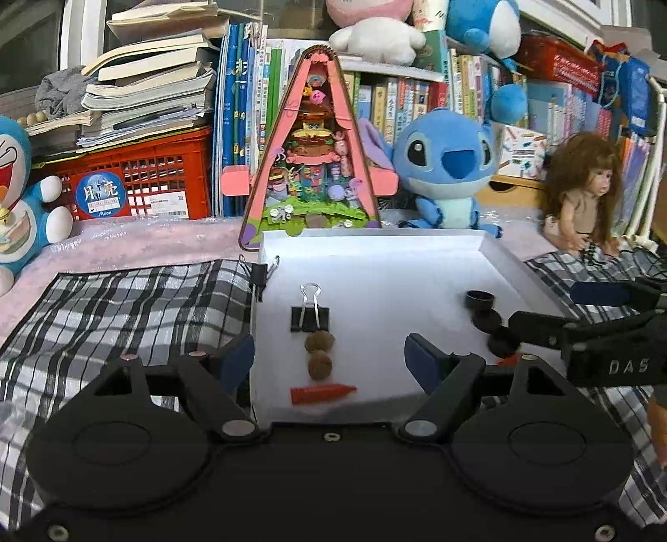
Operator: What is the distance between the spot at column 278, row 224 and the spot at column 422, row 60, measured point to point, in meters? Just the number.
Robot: 0.393
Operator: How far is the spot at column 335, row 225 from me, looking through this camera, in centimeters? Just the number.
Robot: 39.0
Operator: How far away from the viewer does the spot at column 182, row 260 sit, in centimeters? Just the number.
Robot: 33.9
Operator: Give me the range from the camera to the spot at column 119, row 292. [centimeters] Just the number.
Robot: 27.5
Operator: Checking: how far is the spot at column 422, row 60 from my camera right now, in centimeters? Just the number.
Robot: 45.2
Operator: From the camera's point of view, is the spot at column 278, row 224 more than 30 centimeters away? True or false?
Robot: True.
